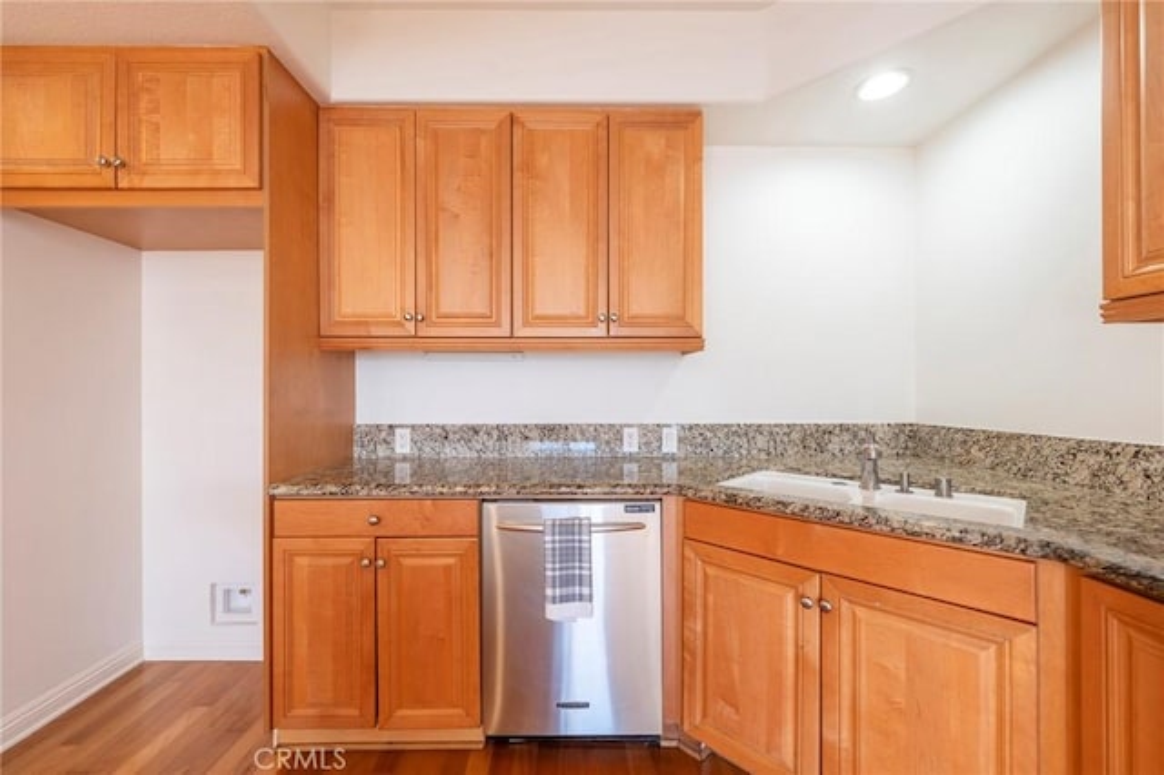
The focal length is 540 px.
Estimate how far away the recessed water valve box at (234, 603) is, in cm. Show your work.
Edge pixels: (210, 603), (258, 603)
Physical span ≈ 20.9 cm
Span in pixels = 258 - 210 = 48 px
Distance from the camera = focal length * physical span / span in pixels = 540 * 20.9 / 48 = 235.1 cm
